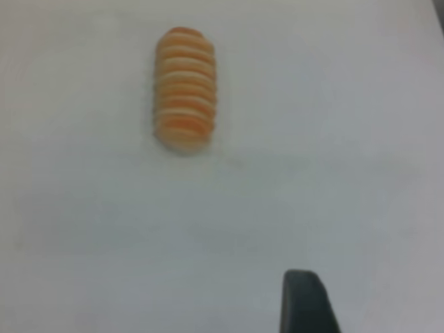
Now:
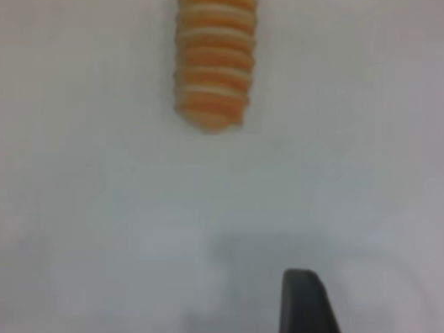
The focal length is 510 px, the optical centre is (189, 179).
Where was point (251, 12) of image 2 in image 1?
[211, 65]
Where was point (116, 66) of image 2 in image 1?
[106, 112]
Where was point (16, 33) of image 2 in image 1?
[27, 92]
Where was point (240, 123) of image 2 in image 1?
[207, 140]
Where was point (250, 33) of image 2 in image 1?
[211, 78]
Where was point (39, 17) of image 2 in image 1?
[46, 82]
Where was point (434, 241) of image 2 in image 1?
[384, 231]
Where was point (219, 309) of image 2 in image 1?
[199, 295]
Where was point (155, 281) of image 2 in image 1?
[140, 274]
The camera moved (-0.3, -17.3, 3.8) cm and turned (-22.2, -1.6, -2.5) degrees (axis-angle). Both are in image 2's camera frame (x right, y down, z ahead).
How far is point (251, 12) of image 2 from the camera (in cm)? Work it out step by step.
Match in image 1: (211, 65)
Lens distortion: small
Without the rotation = (211, 65) rotated by (22.2, 1.6, 2.5) degrees = (242, -174)
Shift in y = -174 - 12 = -186 px
Pixels from centre = -174 - 179 = -353 px
Depth = (focal length × move down - pixels from centre × move ahead) / shift = (510 × (-17.3) - (-353) × 3.8) / (-186) = (-8823 - (-1341.4)) / (-186) = -7481.6 / (-186) = 40.2 cm
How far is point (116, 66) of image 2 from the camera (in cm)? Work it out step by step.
Match in image 1: (106, 112)
Lens distortion: small
Without the rotation = (106, 112) rotated by (22.2, 1.6, 2.5) degrees = (118, -115)
Shift in y = -115 - 66 = -181 px
Pixels from centre = -115 - 179 = -294 px
Depth = (focal length × move down - pixels from centre × move ahead) / shift = (510 × (-17.3) - (-294) × 3.8) / (-181) = (-8823 - (-1117.2)) / (-181) = -7705.8 / (-181) = 42.6 cm
